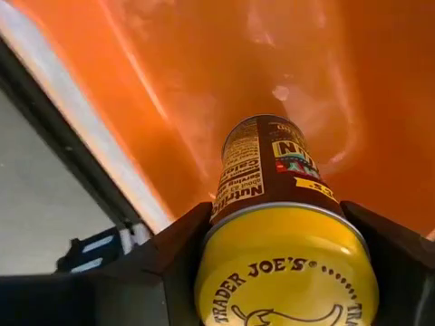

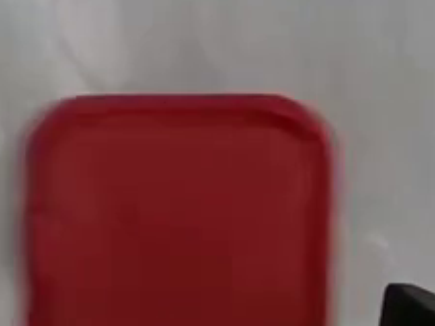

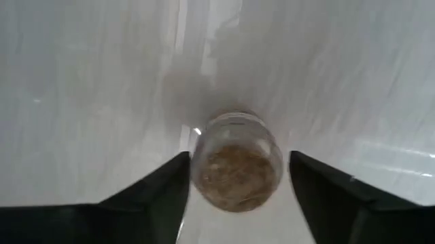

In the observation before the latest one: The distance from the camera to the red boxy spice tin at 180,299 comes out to 0.104m.
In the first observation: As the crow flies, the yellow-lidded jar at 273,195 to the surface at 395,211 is 0.128m.
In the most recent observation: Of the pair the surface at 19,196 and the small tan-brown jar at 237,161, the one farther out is the surface at 19,196.
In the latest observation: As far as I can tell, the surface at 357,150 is 0.147m from the camera.
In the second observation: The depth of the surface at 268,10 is 0.178m.
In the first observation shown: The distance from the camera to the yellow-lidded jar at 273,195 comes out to 0.078m.
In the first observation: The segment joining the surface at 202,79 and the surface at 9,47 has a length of 0.111m.
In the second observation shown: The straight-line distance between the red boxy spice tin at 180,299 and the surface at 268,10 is 0.100m.
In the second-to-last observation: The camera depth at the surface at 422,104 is 0.183m.
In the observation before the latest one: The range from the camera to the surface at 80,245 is 0.101m.
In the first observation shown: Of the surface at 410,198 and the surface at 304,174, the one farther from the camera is the surface at 410,198.
